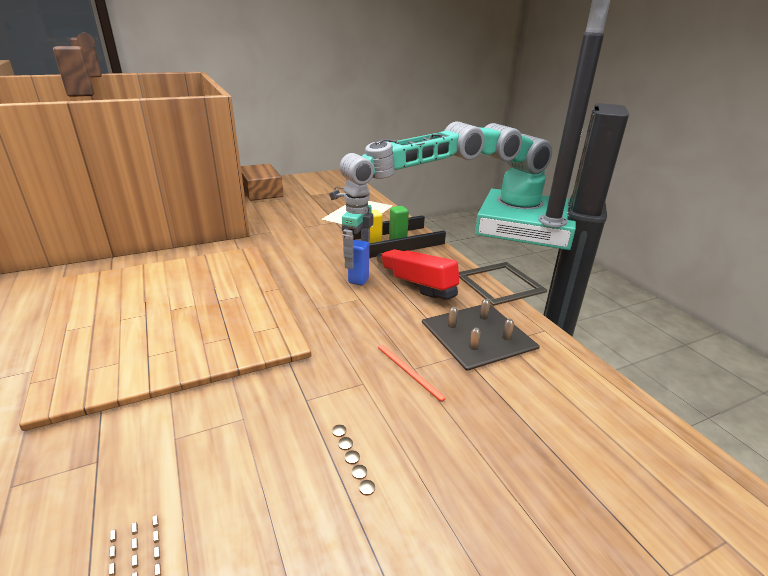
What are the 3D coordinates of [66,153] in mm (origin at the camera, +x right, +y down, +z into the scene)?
(-913, -387, 1347)

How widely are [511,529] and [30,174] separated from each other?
1.522m

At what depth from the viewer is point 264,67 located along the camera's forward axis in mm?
3060

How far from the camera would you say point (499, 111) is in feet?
13.049

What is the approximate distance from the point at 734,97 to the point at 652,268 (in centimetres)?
106.8

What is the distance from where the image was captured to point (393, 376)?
106.7 centimetres

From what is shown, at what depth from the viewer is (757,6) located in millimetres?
2274

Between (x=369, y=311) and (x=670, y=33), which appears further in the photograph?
(x=670, y=33)

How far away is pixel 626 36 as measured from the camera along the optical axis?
114.72 inches

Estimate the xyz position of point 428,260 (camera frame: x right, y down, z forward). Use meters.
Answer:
(0.125, -0.077, 1.319)

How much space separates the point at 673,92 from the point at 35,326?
10.607ft

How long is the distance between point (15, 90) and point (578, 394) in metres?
2.169

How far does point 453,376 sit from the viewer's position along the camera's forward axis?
3.517ft

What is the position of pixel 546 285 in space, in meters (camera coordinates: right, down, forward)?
(1.099, -0.017, 3.168)

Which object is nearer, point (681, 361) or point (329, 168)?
point (681, 361)

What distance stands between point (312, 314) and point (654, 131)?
2651 millimetres

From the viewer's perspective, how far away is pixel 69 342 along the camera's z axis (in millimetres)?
1111

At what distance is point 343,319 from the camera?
49.60 inches

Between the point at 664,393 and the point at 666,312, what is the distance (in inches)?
32.56

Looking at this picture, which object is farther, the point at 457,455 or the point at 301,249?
the point at 301,249

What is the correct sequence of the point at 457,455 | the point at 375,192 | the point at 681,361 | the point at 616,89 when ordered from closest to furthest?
the point at 457,455
the point at 375,192
the point at 681,361
the point at 616,89

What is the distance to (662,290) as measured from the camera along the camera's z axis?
302.7cm

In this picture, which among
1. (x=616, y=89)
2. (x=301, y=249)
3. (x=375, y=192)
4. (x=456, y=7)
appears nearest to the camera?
(x=301, y=249)
